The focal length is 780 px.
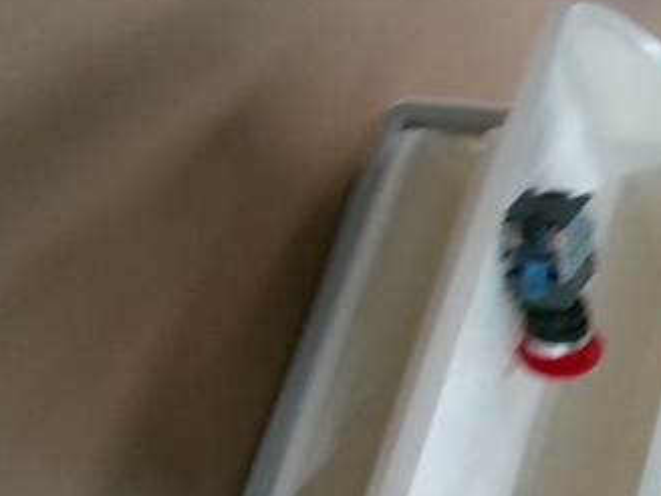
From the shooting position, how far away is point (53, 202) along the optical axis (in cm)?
32.7

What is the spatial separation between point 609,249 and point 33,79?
285 mm

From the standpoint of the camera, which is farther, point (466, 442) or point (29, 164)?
point (466, 442)

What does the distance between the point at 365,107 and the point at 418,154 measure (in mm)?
42

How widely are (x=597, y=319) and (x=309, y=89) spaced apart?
0.653ft

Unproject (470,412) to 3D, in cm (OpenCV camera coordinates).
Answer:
(6.2, 7.3, 33.8)

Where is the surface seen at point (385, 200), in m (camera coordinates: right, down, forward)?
(0.035, -0.029, 0.477)

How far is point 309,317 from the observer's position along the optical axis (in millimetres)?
474

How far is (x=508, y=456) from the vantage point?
0.38m

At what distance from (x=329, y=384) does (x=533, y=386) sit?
12.8 centimetres

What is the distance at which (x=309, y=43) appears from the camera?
1.408 feet

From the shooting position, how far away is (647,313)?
394 mm

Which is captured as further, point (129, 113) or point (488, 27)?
point (488, 27)

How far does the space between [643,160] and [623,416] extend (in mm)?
135

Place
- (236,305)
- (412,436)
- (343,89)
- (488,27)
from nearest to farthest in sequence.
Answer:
(412,436), (236,305), (343,89), (488,27)

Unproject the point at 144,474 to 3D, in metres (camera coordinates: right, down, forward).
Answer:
(-0.090, 0.111, 0.392)

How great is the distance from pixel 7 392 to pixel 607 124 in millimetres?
298

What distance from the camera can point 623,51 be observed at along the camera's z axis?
1.145 feet

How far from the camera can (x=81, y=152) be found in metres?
0.33

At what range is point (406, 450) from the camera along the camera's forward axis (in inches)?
12.16

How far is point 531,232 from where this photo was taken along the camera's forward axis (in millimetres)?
326

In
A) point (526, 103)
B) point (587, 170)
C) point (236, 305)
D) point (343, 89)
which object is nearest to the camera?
point (526, 103)

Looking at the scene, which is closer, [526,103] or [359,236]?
[526,103]
